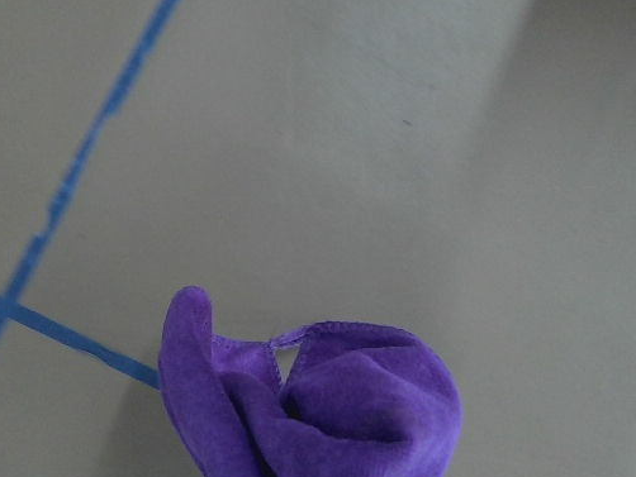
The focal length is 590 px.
Estimate the true distance between the spot at pixel column 178, row 387 and the spot at pixel column 305, row 89. I need it in centimetres. Use a full sentence.
Answer:
The direct distance between the spot at pixel column 178, row 387 and the spot at pixel column 305, row 89 works out to 21.7cm.
how far away is the spot at pixel column 197, row 375 from the camera in this shot
I need it in centimetres. Use a full sentence.
Answer:
Looking through the camera, the spot at pixel column 197, row 375 is about 23.5cm away.
What's the camera depth reading for the spot at pixel column 350, row 42 (centimetres)? Use a full sentence.
Answer:
The range from the camera to the spot at pixel column 350, row 42 is 38.5cm.
distance from camera to the spot at pixel column 470, row 316 (centimetres)? Use a full sentence.
Answer:
The camera's distance to the spot at pixel column 470, row 316 comes out to 37.4cm.
The spot at pixel column 393, row 222 is it farther from camera than the spot at pixel column 178, row 387?
Answer:
yes
How far away from the viewer does the spot at pixel column 112, row 314 sit (centimetres)? Use a full sentence.
Answer:
Seen from the camera, the spot at pixel column 112, row 314 lies at a depth of 34.5cm.
Distance, the spot at pixel column 350, row 42 to the spot at pixel column 393, row 222 (centimetres)? Use a full sentence.
Answer:
The Euclidean distance from the spot at pixel column 350, row 42 to the spot at pixel column 393, row 222 measures 12.1cm.
